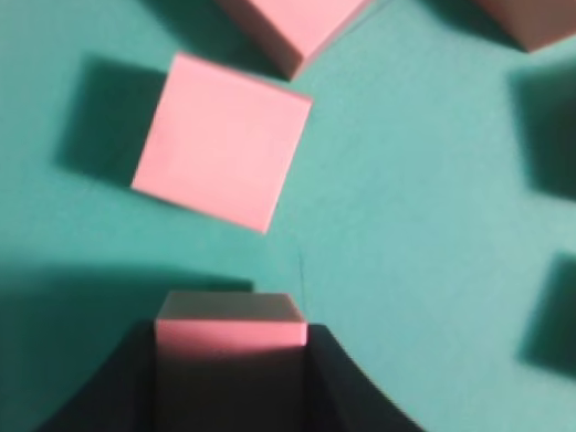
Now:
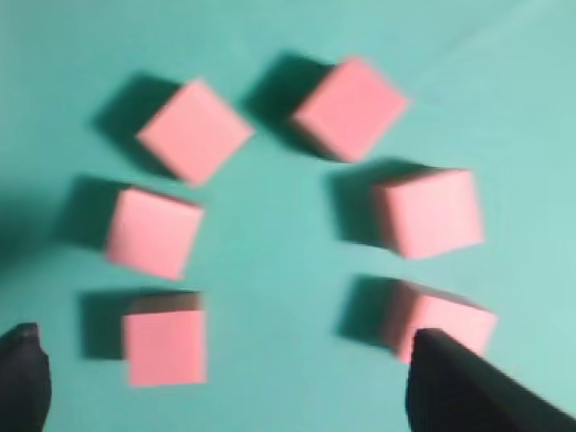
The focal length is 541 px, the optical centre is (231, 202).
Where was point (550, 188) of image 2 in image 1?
out of view
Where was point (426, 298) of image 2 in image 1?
out of view
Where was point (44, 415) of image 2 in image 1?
on the gripper
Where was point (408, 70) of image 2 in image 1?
out of view
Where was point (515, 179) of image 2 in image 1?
out of view
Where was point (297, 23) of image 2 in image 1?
out of view
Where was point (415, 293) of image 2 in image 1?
out of view
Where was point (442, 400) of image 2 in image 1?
on the gripper
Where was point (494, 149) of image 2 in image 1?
out of view
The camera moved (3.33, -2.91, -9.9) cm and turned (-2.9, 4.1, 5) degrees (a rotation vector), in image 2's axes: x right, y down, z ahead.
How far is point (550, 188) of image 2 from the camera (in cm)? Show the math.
Same point in image 1: out of view, so can't triangulate
Depth ≈ 25.7 cm
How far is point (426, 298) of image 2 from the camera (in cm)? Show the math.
Same point in image 1: out of view, so can't triangulate
Depth ≈ 22.4 cm
